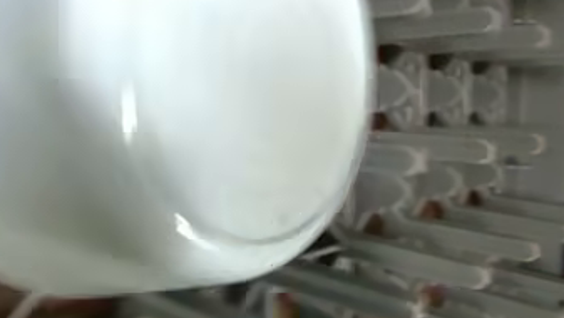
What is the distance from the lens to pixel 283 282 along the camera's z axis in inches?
9.08

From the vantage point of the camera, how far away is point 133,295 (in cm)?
20.5

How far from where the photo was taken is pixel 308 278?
22.5 cm

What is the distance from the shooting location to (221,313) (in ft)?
0.617

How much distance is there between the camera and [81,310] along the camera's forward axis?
0.200 m
